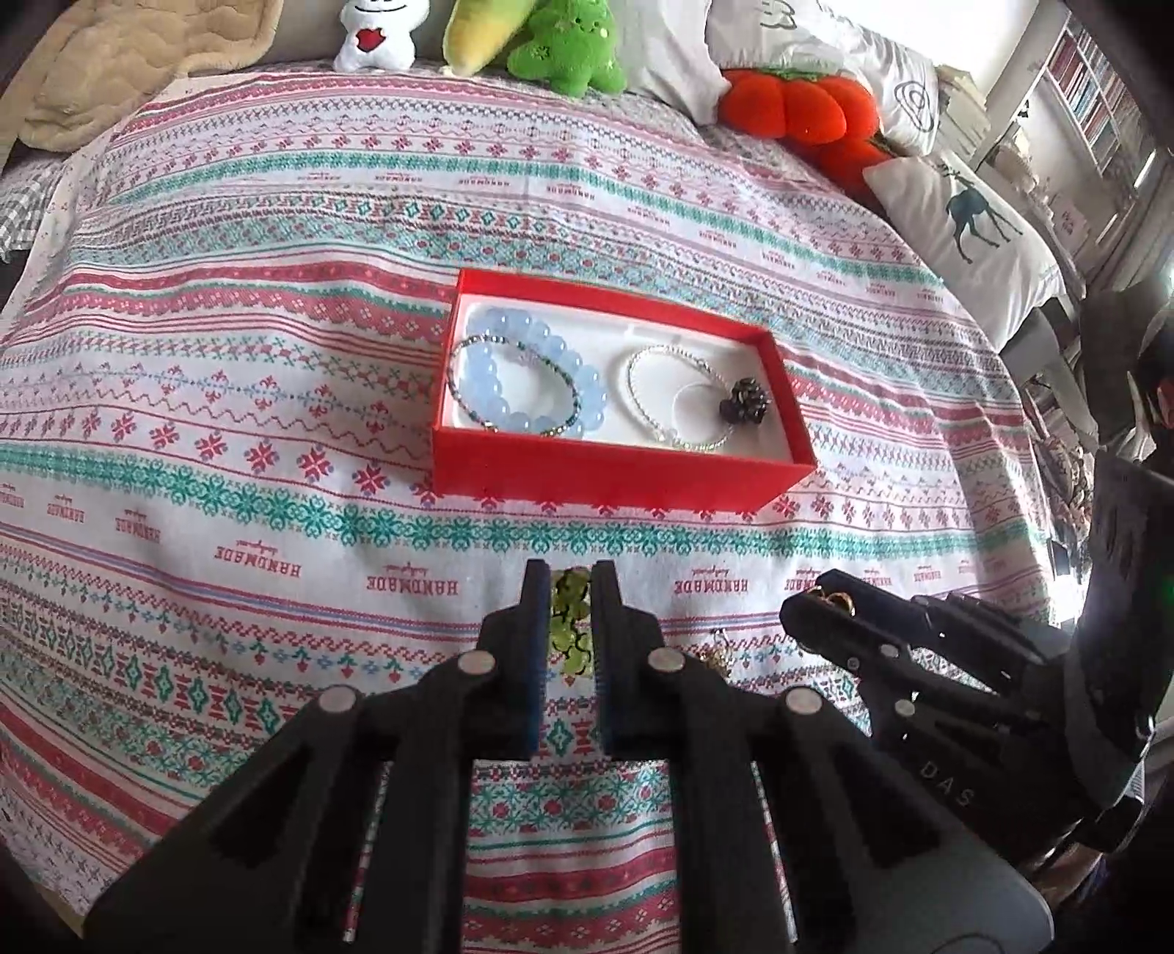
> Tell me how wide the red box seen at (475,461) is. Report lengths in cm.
10.8 cm
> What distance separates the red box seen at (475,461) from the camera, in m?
0.176 m
